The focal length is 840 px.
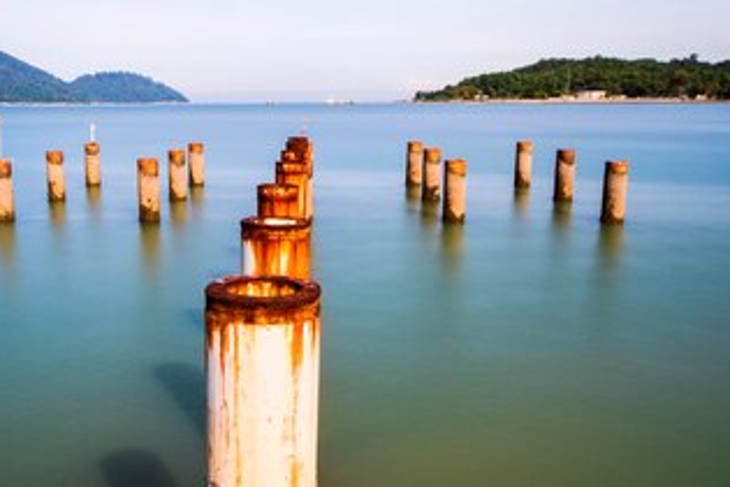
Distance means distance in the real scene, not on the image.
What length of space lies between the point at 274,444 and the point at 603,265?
1336 centimetres

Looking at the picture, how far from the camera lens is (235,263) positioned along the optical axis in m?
15.6

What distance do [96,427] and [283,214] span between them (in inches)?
106

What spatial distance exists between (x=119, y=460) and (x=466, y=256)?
10988mm

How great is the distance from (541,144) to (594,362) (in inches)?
1944

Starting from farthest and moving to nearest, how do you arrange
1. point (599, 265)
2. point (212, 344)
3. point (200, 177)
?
point (200, 177), point (599, 265), point (212, 344)

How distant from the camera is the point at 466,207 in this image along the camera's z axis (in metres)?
24.2

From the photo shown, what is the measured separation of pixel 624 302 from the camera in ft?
43.3

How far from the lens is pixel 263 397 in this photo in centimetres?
342

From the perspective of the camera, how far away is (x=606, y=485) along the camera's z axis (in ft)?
22.0

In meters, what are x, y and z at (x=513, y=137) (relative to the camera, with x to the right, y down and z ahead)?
(10.61, -7.68, 63.83)

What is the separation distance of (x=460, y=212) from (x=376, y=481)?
13.8 metres

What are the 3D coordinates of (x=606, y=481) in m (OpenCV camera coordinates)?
(1.85, 1.86, 6.79)

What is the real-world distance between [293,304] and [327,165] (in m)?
36.6

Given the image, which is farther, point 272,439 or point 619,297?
point 619,297

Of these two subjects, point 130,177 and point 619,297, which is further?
point 130,177

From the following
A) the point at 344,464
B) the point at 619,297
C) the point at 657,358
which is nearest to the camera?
the point at 344,464

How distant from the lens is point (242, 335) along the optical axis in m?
3.37

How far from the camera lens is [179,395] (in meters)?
8.37

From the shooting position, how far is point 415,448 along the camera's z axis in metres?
7.25

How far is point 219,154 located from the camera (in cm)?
4833

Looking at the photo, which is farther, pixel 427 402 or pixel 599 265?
pixel 599 265

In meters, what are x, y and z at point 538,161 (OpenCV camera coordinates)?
(9.16, -4.39, 47.05)
